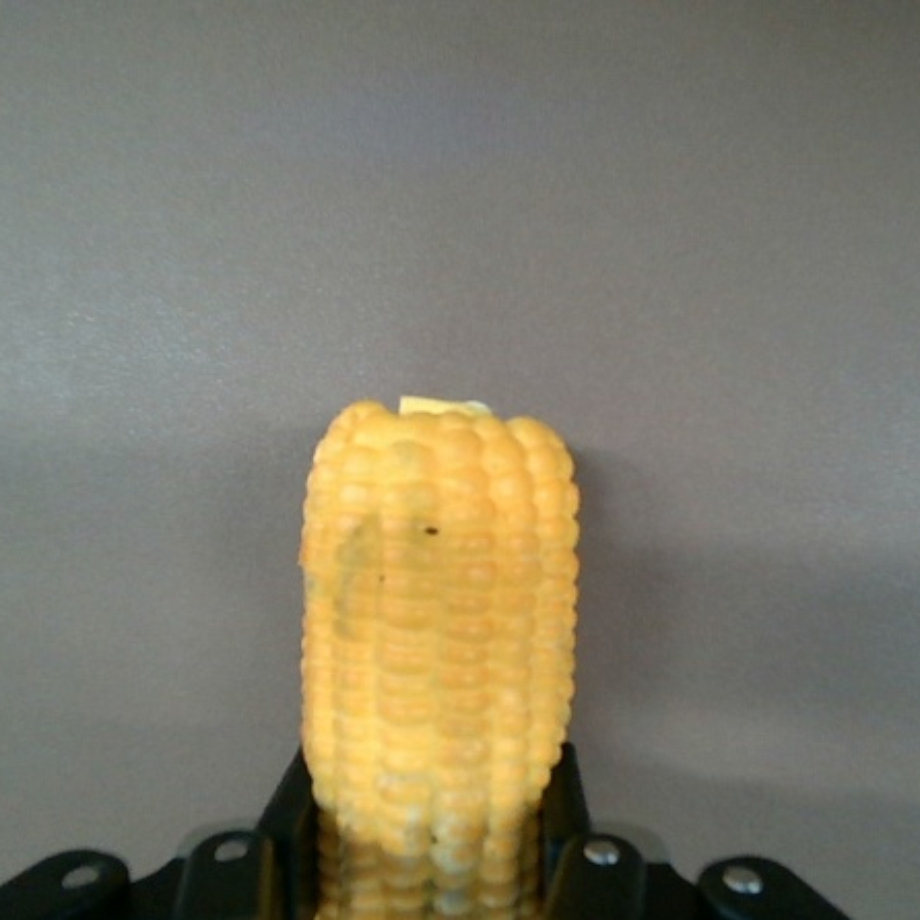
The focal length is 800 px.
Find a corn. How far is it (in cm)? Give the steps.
Position in the image: (440, 504)
Opposite edges: (304, 695), (570, 695)
Size in the image = 570 - 304 = 266 px
True size ~ 4.5 cm
Distance from the camera = focal length * true size / size in the image = 800 * 4.5 / 266 = 13.5 cm
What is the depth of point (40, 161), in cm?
16.9
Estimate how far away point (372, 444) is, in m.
0.13
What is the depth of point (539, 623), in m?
0.13
